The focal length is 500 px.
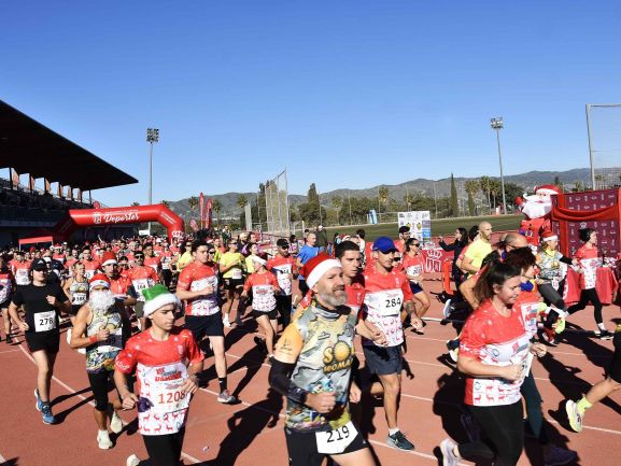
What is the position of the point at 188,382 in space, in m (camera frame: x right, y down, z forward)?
(-0.98, 1.21, 4.03)

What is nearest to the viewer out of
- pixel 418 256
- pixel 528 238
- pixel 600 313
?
pixel 600 313

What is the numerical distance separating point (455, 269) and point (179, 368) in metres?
9.32

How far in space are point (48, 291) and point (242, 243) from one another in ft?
31.1

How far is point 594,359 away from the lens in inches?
314

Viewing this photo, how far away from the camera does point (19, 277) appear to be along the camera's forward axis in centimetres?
1412

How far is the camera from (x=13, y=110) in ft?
104

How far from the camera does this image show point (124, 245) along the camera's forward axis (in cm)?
2815

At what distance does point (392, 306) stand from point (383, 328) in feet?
0.86

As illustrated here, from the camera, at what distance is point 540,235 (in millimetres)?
10943

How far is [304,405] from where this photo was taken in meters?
3.19

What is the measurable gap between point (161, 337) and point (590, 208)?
13599 millimetres

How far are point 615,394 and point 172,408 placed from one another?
563cm

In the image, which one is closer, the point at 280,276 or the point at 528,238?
the point at 280,276

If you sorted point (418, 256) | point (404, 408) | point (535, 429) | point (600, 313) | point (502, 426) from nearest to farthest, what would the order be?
point (502, 426) < point (535, 429) < point (404, 408) < point (600, 313) < point (418, 256)

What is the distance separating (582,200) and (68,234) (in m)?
29.6

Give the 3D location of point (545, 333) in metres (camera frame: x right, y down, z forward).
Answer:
(4.32, 1.84, 9.20)

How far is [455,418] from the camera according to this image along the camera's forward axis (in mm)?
5908

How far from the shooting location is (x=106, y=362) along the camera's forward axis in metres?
5.63

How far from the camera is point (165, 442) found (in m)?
3.88

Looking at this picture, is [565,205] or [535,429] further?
[565,205]

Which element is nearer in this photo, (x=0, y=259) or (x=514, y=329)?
(x=514, y=329)

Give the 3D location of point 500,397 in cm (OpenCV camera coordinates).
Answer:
(138, 120, 363)
